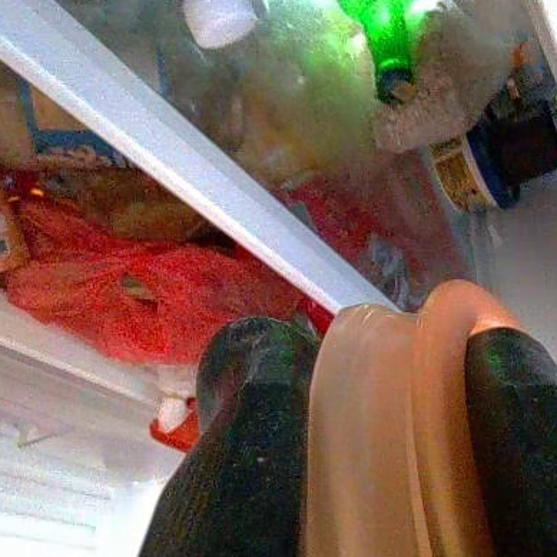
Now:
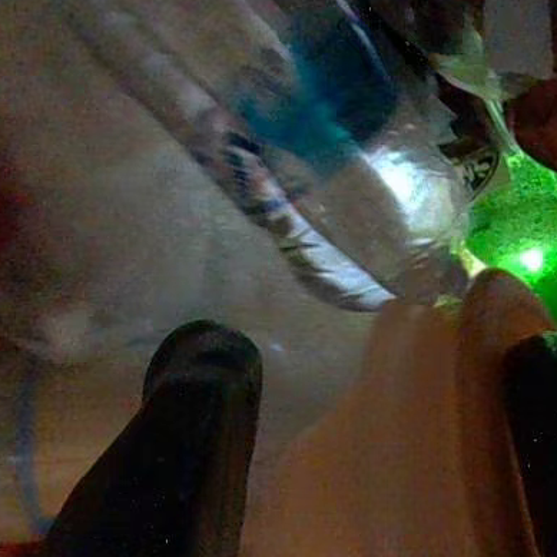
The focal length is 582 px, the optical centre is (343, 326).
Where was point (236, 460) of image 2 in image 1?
on the gripper
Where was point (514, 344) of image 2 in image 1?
on the gripper
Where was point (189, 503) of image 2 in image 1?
on the gripper
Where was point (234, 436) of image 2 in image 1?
on the gripper
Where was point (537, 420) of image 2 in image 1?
on the gripper
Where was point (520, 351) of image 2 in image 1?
on the gripper
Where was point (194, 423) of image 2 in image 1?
on the gripper
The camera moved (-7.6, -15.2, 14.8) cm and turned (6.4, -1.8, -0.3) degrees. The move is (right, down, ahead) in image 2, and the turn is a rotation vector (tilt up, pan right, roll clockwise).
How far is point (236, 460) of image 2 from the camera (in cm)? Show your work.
Match in image 1: it moves with the camera, so can't triangulate
Estimated depth ~ 8.0 cm
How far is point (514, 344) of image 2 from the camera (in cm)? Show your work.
Match in image 1: it moves with the camera, so can't triangulate
Estimated depth ~ 9.6 cm
